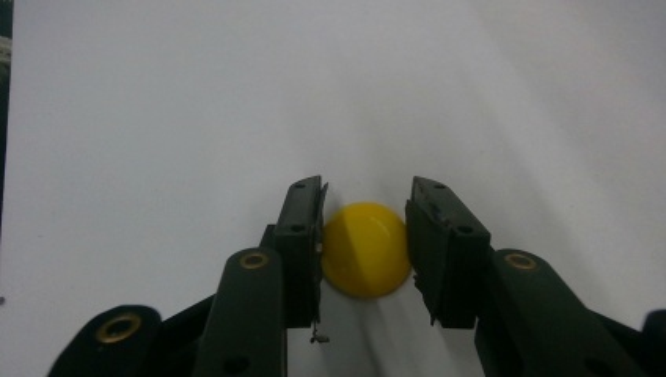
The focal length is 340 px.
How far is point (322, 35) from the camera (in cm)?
14.6
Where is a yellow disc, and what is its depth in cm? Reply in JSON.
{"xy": [366, 267], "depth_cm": 8.7}
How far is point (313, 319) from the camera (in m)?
0.086
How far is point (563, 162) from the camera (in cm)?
12.2
